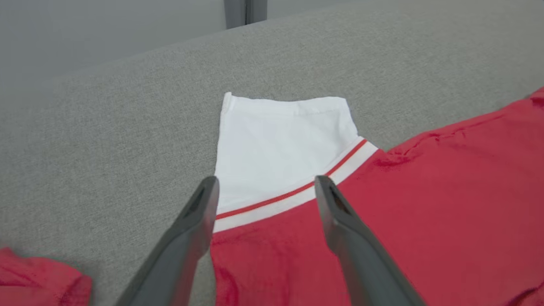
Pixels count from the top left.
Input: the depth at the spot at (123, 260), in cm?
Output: 16.6 centimetres
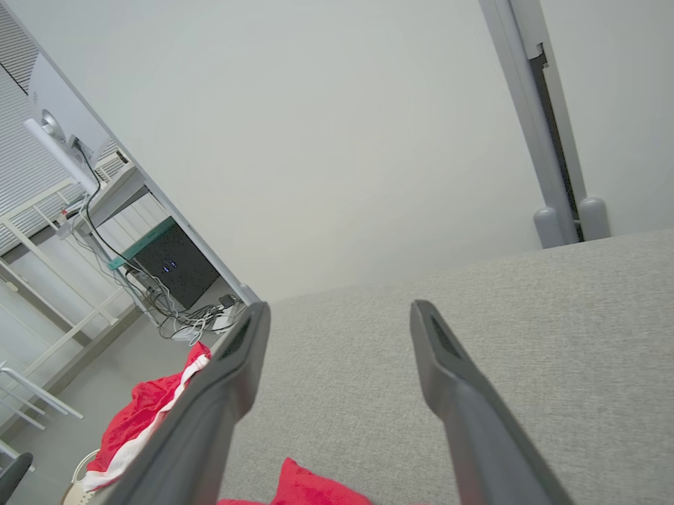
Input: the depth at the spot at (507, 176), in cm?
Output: 62.4 centimetres
